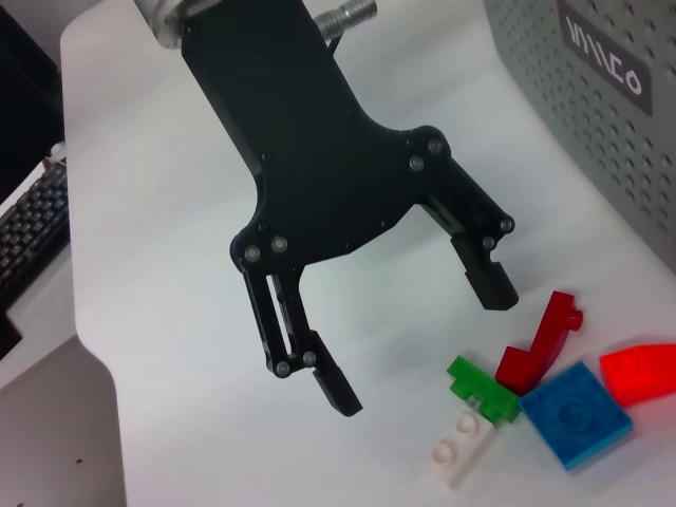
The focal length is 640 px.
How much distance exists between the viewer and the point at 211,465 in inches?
12.51

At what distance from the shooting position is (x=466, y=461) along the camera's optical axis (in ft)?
0.890

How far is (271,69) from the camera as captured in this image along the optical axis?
18.8cm

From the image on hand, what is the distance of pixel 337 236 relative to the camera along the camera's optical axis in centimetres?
21.0

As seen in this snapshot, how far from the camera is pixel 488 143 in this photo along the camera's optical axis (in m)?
0.359

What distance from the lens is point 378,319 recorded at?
325 millimetres

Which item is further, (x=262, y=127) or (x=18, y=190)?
(x=18, y=190)

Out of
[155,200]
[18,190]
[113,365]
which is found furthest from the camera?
[18,190]

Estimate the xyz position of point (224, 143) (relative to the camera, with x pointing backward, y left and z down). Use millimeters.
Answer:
(-452, 85, -80)

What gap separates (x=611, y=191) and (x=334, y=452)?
17.1 centimetres

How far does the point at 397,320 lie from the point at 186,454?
0.127 meters

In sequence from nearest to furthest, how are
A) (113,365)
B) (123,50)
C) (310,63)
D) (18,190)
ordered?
(310,63)
(113,365)
(123,50)
(18,190)

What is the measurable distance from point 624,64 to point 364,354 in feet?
0.568

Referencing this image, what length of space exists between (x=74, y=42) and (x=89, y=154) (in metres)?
0.180

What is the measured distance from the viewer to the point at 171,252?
412 mm

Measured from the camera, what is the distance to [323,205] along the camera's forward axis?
207 millimetres

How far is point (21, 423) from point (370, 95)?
60.4cm

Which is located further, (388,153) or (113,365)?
(113,365)

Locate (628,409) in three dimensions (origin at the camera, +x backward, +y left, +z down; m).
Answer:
(-0.259, -0.114, 0.061)

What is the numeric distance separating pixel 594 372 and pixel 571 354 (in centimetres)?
1.2

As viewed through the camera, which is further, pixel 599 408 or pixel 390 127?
pixel 390 127

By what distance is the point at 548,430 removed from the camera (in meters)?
0.255

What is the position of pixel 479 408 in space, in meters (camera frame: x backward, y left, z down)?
(-0.274, -0.057, 0.065)
